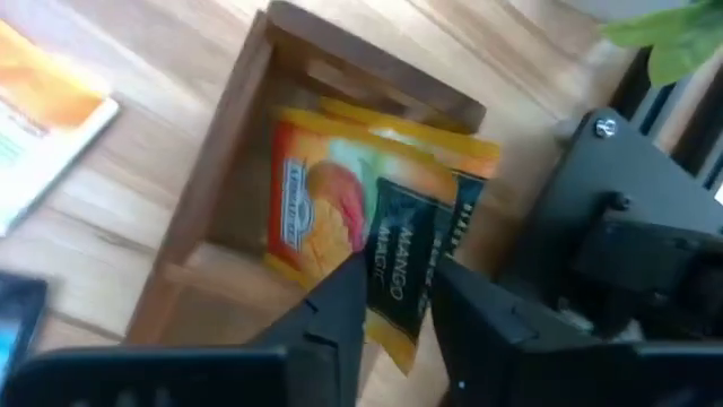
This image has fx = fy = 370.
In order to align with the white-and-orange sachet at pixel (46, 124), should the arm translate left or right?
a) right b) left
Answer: b) left
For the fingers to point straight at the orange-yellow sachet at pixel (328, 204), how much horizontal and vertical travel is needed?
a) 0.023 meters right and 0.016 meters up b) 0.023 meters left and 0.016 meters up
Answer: b) 0.023 meters left and 0.016 meters up
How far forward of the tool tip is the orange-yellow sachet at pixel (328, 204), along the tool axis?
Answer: 0.010 meters.
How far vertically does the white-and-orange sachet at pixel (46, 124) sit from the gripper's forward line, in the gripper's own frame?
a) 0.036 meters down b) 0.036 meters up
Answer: b) 0.036 meters up
